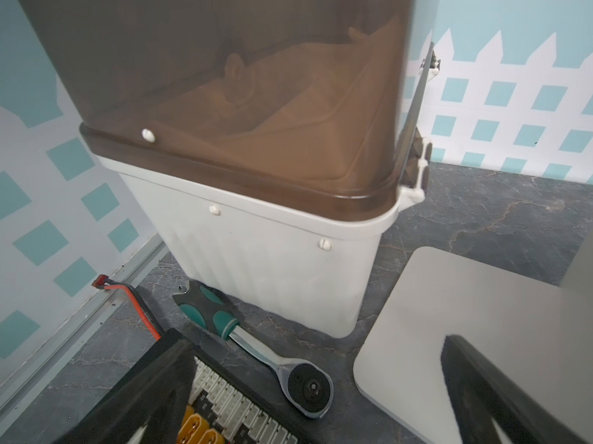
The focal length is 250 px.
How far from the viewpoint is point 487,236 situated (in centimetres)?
25.9

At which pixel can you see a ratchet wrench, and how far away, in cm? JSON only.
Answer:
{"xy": [257, 345], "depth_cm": 18.9}

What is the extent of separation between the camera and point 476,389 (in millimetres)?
73

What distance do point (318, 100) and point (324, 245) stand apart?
6.2cm

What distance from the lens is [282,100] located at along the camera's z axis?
83 millimetres

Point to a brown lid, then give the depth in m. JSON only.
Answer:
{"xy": [249, 116], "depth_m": 0.092}

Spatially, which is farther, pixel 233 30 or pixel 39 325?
pixel 39 325

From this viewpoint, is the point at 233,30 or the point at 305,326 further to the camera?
the point at 305,326

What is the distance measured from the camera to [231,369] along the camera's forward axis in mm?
186

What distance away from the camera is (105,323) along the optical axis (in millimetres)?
231

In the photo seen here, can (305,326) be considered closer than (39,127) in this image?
Yes

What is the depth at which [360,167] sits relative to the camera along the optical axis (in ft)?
0.290

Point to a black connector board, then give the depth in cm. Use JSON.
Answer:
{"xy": [226, 403], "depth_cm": 16.2}

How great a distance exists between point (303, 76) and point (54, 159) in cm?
28.7

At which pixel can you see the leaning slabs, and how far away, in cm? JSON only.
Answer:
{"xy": [418, 327], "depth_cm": 19.4}

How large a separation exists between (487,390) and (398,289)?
0.157 metres

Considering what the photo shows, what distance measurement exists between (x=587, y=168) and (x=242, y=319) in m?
0.518

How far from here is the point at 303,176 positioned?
0.097 meters

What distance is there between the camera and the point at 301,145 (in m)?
0.090

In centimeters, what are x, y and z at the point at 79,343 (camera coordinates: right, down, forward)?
(-17.9, 9.4, 22.4)

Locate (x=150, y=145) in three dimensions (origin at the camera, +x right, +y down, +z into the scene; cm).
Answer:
(-6.9, -3.5, 12.5)
